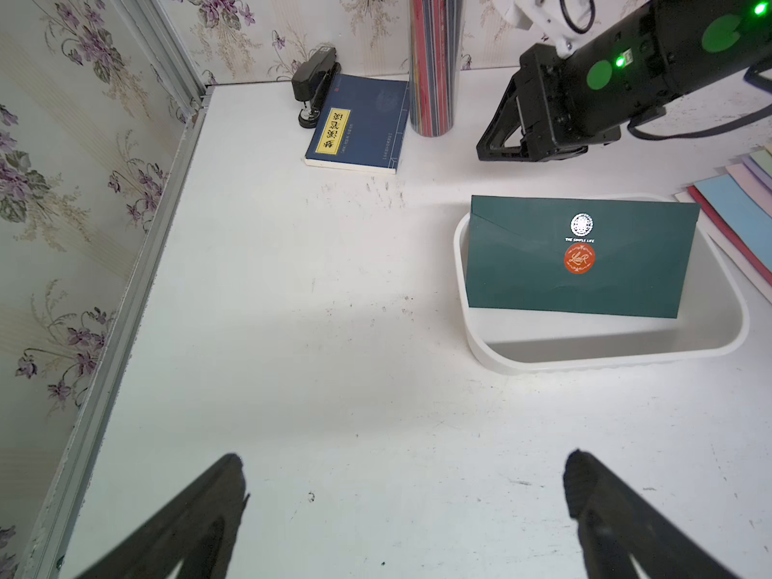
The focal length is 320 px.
**Question:** Sideways move to line up with the green envelope, please. Use cm.
**Answer:** Right: 16.8 cm

**Question:** Tell me the sideways distance I'd have to cover to line up with the white storage box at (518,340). Use cm.
**Answer:** Right: 10.9 cm

**Question:** Estimate depth: the white storage box. Use cm.
**Answer:** 33.3 cm

